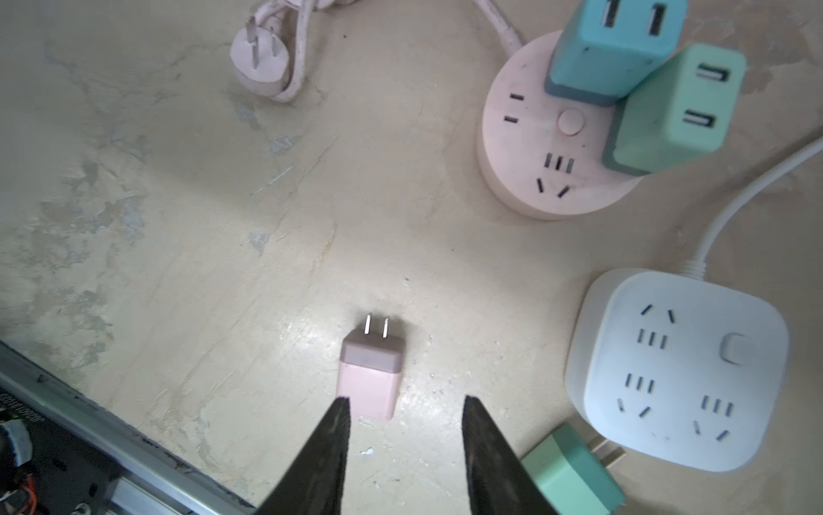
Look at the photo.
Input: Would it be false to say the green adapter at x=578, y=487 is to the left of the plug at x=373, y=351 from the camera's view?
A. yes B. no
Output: A
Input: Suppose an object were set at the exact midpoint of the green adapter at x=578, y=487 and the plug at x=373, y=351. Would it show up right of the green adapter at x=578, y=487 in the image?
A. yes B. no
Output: B
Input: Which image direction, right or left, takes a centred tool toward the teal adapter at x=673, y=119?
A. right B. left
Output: A
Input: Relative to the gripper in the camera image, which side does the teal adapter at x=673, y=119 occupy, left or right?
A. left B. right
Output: B
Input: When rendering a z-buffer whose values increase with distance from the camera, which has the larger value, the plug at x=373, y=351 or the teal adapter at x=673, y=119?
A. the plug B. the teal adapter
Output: A
